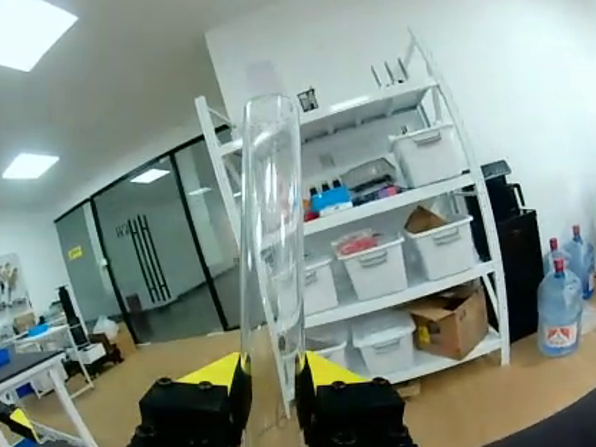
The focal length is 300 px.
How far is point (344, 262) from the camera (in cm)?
128.9
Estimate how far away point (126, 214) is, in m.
3.590
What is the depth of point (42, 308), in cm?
340.8
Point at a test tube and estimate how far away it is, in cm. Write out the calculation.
Position in the image: (271, 314)
Edge pixels: (243, 337), (303, 336)
Span in the image = sqrt((303 - 243)^2 + (337 - 336)^2) = 60 px
Real span ≈ 1.9 cm
Distance = focal length * real span / span in the image = 300 * 1.9 / 60 = 9.5 cm
